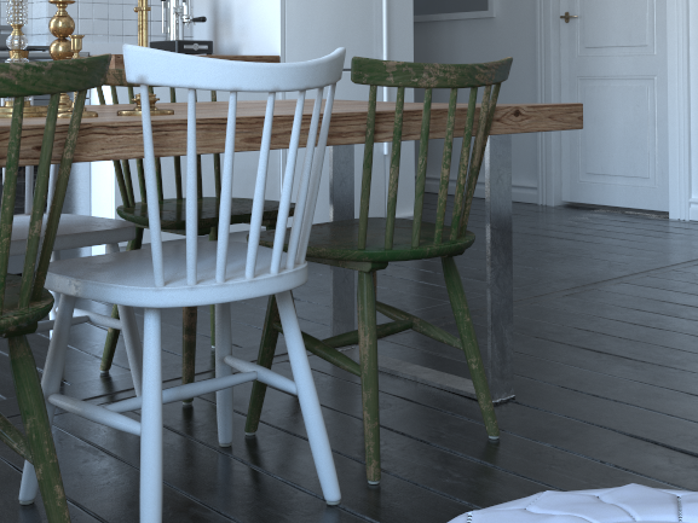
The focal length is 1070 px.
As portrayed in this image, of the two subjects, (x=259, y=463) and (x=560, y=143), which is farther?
(x=560, y=143)

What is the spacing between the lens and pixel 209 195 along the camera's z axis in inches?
173

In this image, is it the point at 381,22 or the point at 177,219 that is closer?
the point at 177,219

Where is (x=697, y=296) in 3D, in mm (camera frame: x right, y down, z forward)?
(1226, 124, 3783)

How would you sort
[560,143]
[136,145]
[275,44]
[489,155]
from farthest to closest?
[560,143] → [275,44] → [489,155] → [136,145]

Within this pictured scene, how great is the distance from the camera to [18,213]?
4.09 m

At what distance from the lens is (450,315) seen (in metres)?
3.54

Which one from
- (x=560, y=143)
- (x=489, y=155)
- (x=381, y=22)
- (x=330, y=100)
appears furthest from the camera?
(x=560, y=143)

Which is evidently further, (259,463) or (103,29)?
(103,29)

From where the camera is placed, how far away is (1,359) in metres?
3.15

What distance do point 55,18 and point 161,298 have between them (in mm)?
792

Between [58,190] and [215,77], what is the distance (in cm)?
30

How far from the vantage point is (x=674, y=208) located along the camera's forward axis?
5693 millimetres

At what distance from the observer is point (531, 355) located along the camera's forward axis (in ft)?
10.0

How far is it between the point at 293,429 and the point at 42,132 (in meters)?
1.07

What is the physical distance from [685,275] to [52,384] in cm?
279

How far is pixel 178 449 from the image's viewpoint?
2.39 metres

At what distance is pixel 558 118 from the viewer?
2.46m

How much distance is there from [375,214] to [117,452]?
8.98ft

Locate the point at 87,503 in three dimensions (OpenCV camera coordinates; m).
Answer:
(-0.48, 0.44, 2.12)

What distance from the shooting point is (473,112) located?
2177 millimetres

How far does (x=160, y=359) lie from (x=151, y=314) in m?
0.08

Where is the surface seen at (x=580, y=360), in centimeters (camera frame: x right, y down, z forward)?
(64, 27, 301)
